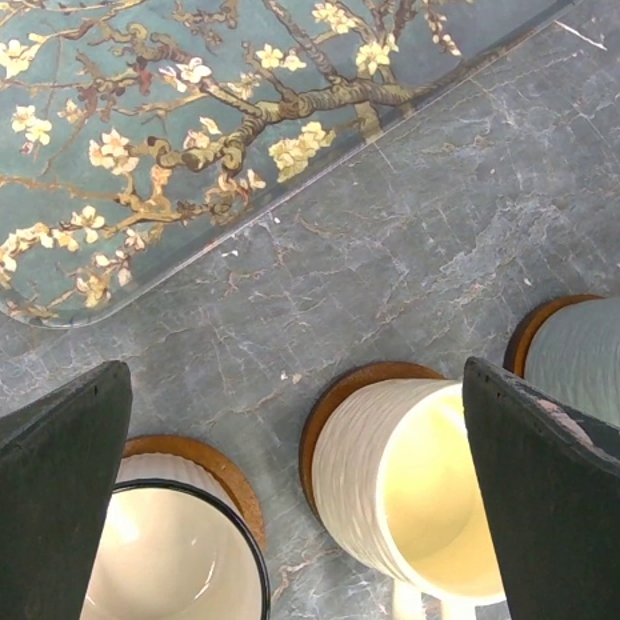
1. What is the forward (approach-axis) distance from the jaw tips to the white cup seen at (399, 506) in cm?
The along-axis distance from the fingertips to the white cup seen at (399, 506) works out to 3.5 centimeters.
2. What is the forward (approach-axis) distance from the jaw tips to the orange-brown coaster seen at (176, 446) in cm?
The along-axis distance from the fingertips to the orange-brown coaster seen at (176, 446) works out to 5.1 centimeters.
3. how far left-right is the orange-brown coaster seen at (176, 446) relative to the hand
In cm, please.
Measured left/right from the fingertips, the orange-brown coaster seen at (176, 446) sits 6.2 centimeters to the left.
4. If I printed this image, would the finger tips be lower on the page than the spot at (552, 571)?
No.
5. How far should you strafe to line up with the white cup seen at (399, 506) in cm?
In the left-right direction, the white cup seen at (399, 506) is displaced from the claw by 5.7 centimeters to the right.
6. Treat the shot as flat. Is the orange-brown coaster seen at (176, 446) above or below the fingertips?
In the shot, the orange-brown coaster seen at (176, 446) is below the fingertips.
